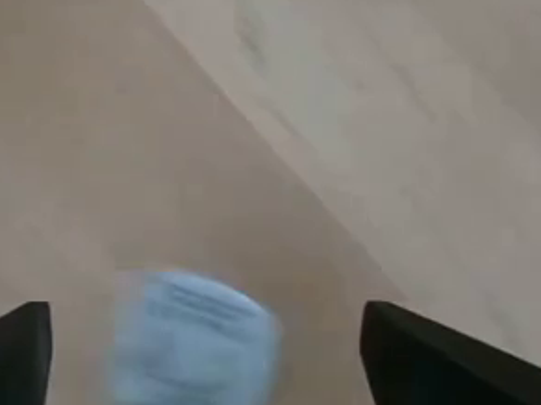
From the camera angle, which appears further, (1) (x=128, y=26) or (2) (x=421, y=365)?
(1) (x=128, y=26)

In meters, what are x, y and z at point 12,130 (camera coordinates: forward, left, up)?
(0.153, 0.070, 0.020)

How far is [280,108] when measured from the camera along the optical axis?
0.157m

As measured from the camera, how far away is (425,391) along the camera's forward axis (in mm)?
91

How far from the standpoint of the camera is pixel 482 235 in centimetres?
15.4

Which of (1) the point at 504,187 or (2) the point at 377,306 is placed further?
(1) the point at 504,187

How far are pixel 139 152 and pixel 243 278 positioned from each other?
0.042m

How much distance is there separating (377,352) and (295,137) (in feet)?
0.218

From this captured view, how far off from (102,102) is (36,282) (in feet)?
0.167

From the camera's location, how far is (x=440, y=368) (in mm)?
87

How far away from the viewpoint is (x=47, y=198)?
5.96 inches

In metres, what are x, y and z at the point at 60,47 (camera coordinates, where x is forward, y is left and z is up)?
(0.157, 0.057, 0.043)

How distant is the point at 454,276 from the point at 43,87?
11.5 centimetres

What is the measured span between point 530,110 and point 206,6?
83 millimetres

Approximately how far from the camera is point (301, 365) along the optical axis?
5.84 inches

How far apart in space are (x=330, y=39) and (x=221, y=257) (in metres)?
0.062

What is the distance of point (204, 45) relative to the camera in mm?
159

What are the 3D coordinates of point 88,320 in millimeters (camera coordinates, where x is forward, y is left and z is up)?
(147, 47, -30)

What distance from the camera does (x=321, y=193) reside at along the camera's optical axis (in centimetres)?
15.4

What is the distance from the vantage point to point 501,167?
157 millimetres

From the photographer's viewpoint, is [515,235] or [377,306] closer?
[377,306]
